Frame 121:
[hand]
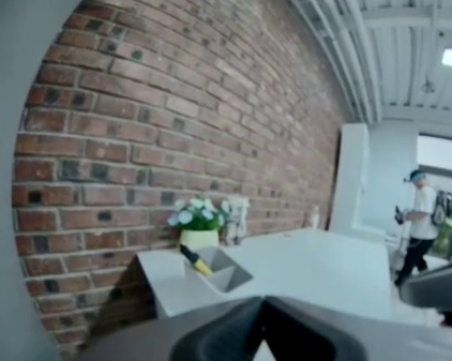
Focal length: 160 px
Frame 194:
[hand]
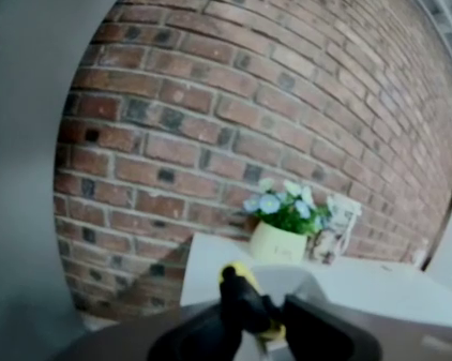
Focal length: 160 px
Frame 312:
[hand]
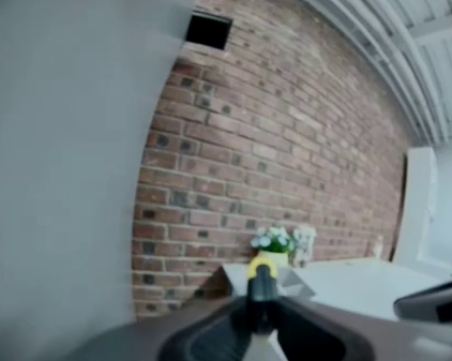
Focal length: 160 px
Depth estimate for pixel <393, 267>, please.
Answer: 591 millimeters or so.
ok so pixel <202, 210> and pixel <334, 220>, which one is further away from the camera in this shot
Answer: That would be pixel <334, 220>.
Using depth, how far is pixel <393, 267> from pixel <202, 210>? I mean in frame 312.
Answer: Somewhere around 1228 millimeters.
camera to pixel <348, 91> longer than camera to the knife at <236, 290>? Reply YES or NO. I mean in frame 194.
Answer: YES.
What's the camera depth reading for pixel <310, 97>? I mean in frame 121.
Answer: It's about 1083 millimeters away.
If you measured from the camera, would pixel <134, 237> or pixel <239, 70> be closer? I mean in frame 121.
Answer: Pixel <134, 237>.
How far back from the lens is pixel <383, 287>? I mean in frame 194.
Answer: 243 millimeters or so.
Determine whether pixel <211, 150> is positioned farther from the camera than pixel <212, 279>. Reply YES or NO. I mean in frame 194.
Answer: YES.
